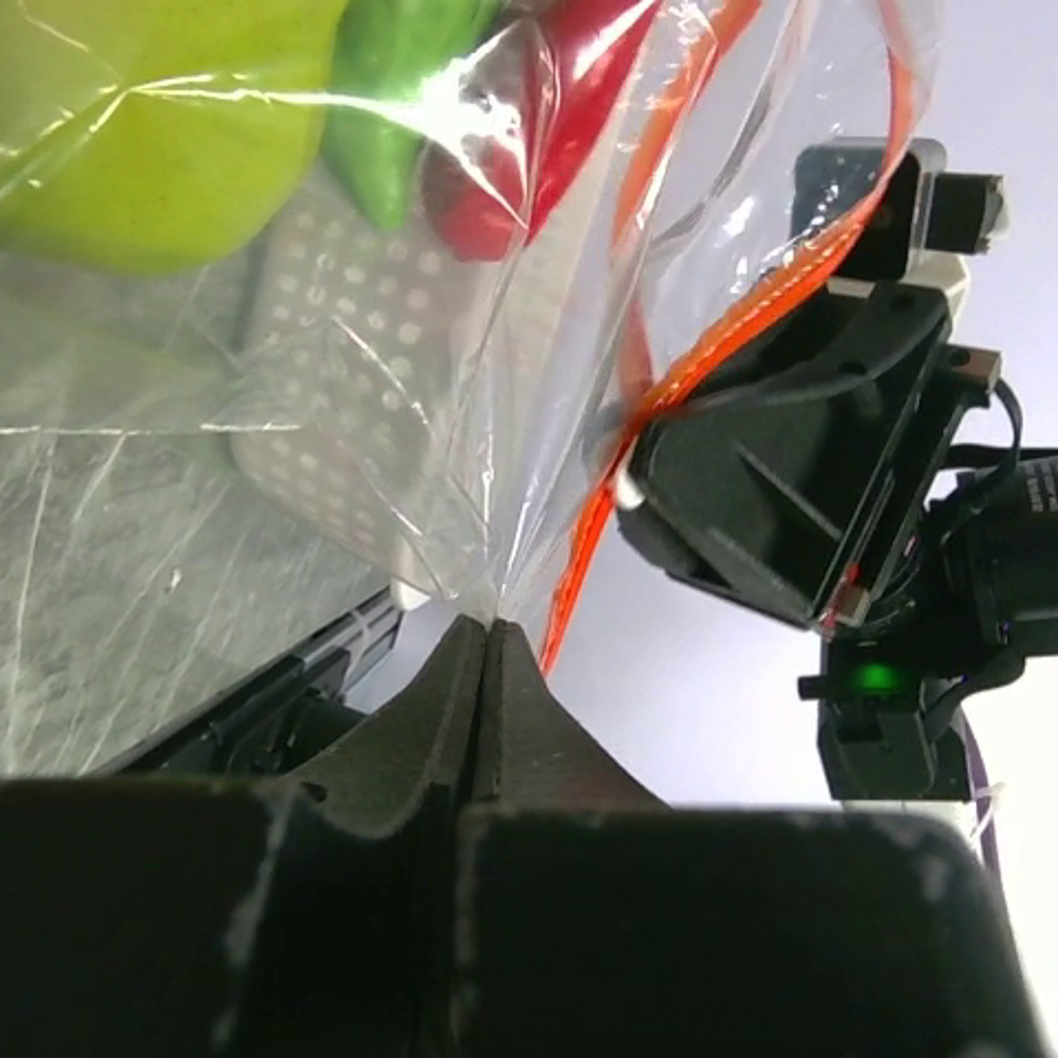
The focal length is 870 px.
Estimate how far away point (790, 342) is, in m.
0.25
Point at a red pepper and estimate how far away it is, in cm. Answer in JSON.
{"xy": [560, 71], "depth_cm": 18.7}
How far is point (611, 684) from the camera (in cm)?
81.8
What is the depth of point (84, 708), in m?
0.30
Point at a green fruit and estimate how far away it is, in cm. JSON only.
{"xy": [111, 133], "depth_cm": 16.9}
